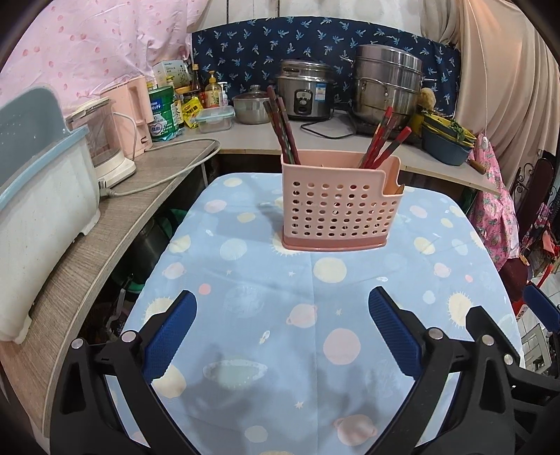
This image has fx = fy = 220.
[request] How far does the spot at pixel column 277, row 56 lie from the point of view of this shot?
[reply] Roughly 826 millimeters.
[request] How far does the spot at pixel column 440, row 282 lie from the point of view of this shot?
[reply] Roughly 280 millimeters.
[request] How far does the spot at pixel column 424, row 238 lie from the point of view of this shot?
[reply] Roughly 359 millimeters.
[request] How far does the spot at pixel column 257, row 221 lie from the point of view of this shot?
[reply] Roughly 402 millimeters.
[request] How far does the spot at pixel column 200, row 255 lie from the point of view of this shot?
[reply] Roughly 339 millimeters.
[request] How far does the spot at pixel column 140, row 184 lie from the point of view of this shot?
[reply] Roughly 398 millimeters.
